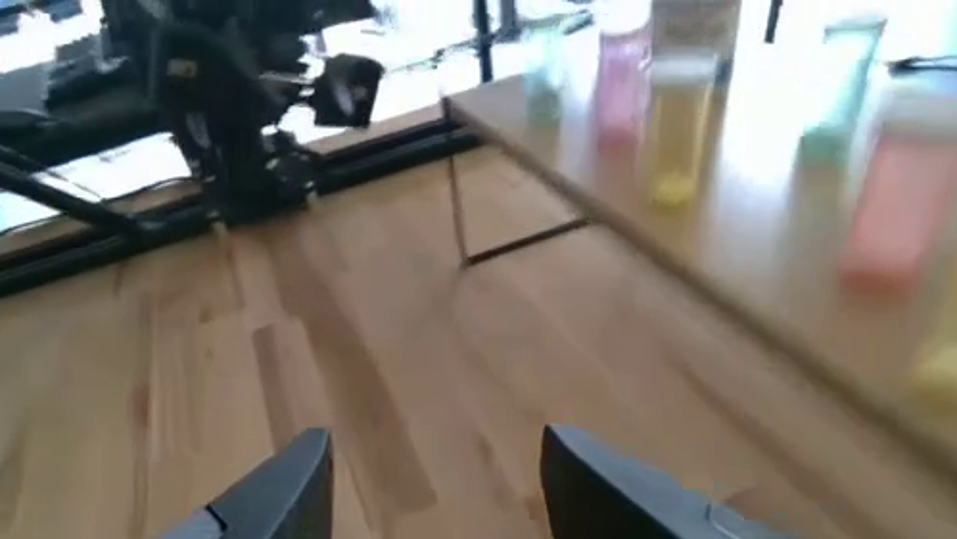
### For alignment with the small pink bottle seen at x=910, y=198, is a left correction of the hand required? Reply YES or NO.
NO.

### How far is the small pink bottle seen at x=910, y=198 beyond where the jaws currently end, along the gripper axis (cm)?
About 12.1 cm.

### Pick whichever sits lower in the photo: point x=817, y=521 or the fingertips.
Point x=817, y=521.

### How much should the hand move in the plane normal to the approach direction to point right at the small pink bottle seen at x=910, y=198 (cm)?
Right by 17.0 cm; up by 2.8 cm.

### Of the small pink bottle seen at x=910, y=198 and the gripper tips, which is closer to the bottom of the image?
The gripper tips.

